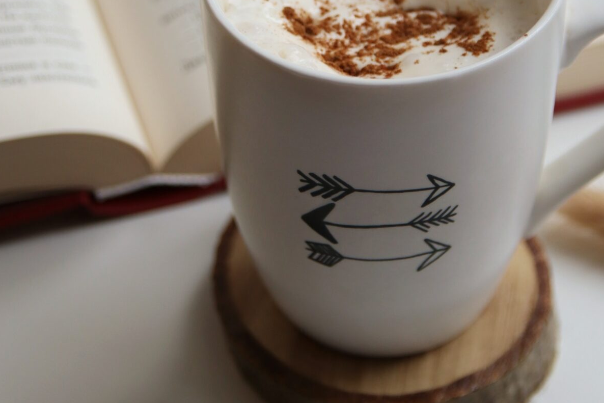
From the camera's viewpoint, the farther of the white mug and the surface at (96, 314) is the surface at (96, 314).
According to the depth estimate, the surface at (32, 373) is 0.45 m from the camera.
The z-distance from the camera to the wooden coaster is 0.43 m.
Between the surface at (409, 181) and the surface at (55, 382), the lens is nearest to the surface at (409, 181).
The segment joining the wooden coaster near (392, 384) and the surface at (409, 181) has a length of 0.07 m.
